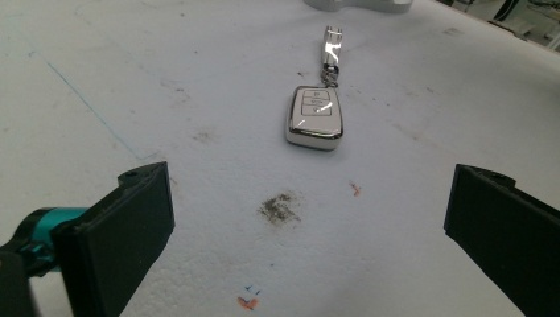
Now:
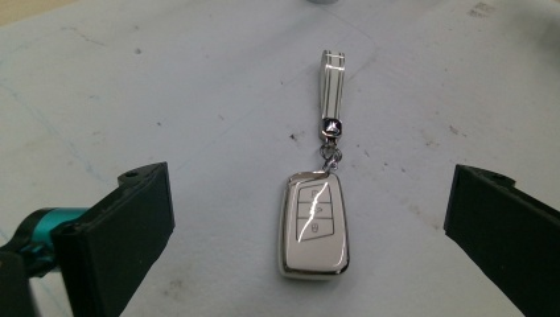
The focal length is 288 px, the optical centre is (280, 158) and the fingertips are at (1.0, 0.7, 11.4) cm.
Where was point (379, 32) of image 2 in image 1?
[370, 31]
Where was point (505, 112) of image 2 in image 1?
[472, 87]
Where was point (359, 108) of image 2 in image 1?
[353, 67]
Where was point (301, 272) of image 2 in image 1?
[304, 134]
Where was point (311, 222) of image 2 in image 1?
[313, 107]
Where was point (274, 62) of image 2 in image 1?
[286, 34]
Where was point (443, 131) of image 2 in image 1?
[421, 89]
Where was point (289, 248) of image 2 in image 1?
[295, 119]
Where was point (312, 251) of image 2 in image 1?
[313, 122]
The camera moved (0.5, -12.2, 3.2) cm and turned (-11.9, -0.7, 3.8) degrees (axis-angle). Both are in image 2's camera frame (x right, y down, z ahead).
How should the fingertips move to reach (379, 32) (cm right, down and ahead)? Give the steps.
Same point in image 1: (370, 31)
Lens distortion: small
Corrected for the turn = (370, 31) rotated by (11.9, 0.7, -3.8) degrees = (374, -57)
Parallax in y = -57 - 32 = -89 px
Pixels from centre = -57 - 158 = -215 px
Depth = (focal length · move down - pixels from centre · move ahead) / parallax = (288 · (-12.2) - (-215) · 3.2) / (-89) = (-3513.6 - (-688)) / (-89) = -2825.6 / (-89) = 31.7 cm
Right of the camera ≈ 11.0 cm
Down from the camera ≈ -14.0 cm
From the fingertips = (right, down, depth) - fingertips = (11.0, -14.0, 31.7) - (1.0, 0.7, 11.4) = (10.0, -14.7, 20.3) cm
Would closing now pinch that exact spot? no
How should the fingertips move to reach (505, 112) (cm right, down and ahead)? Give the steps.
Same point in image 1: (472, 87)
Lens distortion: small
Corrected for the turn = (472, 87) rotated by (11.9, 0.7, -3.8) degrees = (486, 4)
Parallax in y = 4 - 112 = -108 px
Pixels from centre = 4 - 158 = -154 px
Depth = (focal length · move down - pixels from centre · move ahead) / parallax = (288 · (-12.2) - (-154) · 3.2) / (-108) = (-3513.6 - (-492.8)) / (-108) = -3020.8 / (-108) = 28.0 cm
Right of the camera ≈ 22.2 cm
Down from the camera ≈ -4.5 cm
From the fingertips = (right, down, depth) - fingertips = (22.2, -4.5, 28.0) - (1.0, 0.7, 11.4) = (21.2, -5.2, 16.6) cm
Would closing now pinch that exact spot? no
